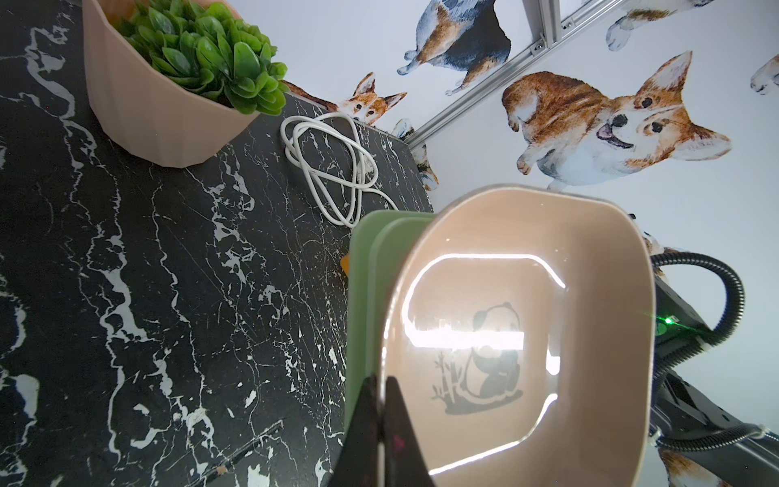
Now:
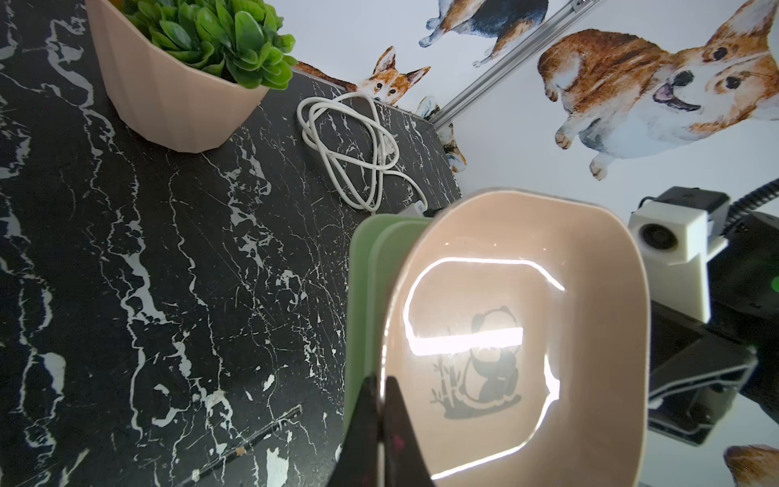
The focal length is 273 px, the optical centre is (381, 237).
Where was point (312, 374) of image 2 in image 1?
[293, 389]
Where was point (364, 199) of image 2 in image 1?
[344, 215]
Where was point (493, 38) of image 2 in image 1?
[463, 71]
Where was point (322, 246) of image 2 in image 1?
[304, 262]
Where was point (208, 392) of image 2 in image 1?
[189, 411]
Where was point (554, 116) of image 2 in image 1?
[515, 144]
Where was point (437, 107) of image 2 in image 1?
[412, 129]
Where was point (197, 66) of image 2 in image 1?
[196, 91]
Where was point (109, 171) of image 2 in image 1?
[90, 185]
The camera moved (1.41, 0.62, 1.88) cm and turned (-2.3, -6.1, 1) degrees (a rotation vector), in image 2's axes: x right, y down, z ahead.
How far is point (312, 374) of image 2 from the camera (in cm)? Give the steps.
In image 1: (293, 389)
Lens distortion: small, but non-square pixels can throw off triangulation
Depth ≈ 30.5 cm
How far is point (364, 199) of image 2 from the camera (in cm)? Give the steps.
In image 1: (344, 215)
Lens distortion: small
With the camera's turn undone = (344, 215) rotated by (2.3, 6.1, -1) degrees = (373, 205)
Parallax in x = 373 − 364 = 9 px, too small to triangulate
Depth ≈ 47.1 cm
